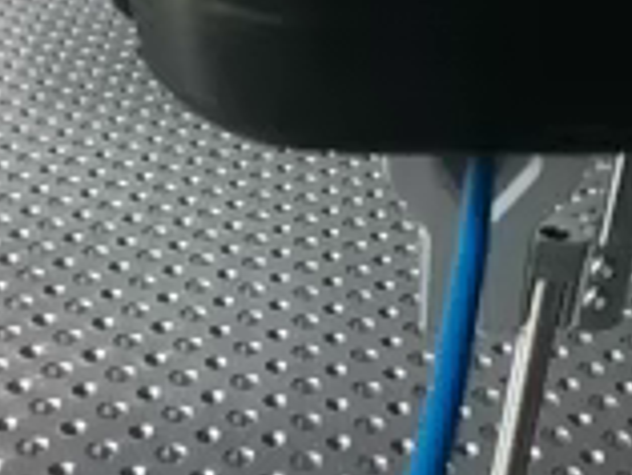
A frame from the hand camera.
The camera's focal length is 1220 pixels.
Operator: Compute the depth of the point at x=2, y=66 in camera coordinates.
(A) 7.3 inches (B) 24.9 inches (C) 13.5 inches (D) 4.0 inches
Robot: B
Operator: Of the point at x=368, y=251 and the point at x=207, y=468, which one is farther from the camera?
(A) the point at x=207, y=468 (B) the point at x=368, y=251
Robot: B
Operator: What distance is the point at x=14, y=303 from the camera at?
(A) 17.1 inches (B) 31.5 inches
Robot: A
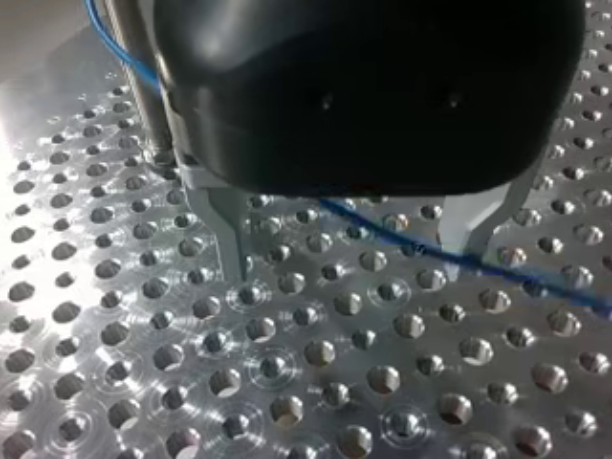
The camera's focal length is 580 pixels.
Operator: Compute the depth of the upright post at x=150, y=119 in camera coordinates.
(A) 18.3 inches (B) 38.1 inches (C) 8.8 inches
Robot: C
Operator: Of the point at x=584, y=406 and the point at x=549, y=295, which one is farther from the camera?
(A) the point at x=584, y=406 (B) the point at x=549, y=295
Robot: B
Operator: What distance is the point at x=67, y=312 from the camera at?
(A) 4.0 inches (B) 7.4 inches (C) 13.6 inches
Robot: B
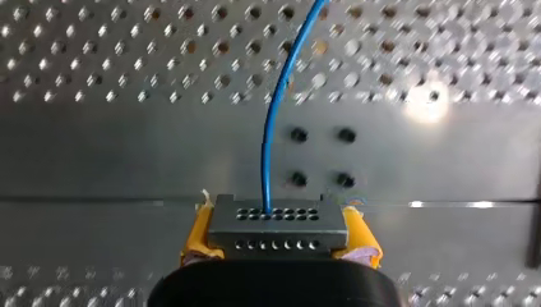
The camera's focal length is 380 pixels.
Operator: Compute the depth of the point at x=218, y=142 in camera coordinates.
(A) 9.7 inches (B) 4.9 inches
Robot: A
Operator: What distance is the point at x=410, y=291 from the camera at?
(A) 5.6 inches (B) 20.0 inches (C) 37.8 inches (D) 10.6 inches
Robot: D
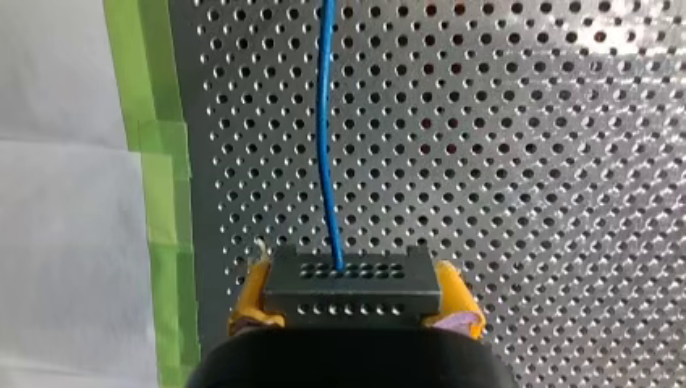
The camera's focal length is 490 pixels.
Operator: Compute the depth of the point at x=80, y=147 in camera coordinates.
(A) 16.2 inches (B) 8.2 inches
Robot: A
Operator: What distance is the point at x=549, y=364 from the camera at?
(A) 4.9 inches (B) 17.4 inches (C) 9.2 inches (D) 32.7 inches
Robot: B
